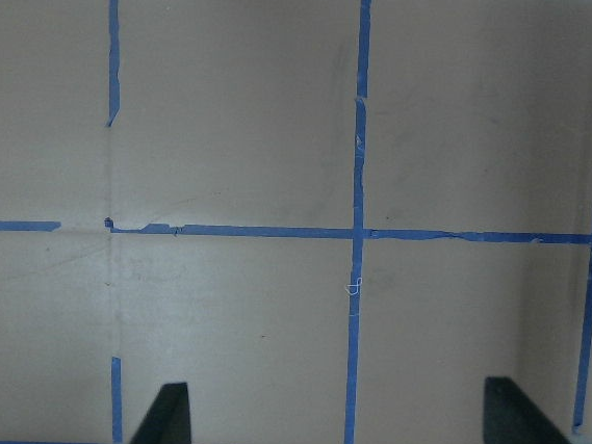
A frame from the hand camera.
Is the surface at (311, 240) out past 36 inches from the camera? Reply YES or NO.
NO.
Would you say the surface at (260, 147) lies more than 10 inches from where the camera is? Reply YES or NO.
YES.
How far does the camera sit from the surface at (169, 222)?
About 19.3 inches.
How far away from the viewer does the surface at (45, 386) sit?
About 20.2 inches.
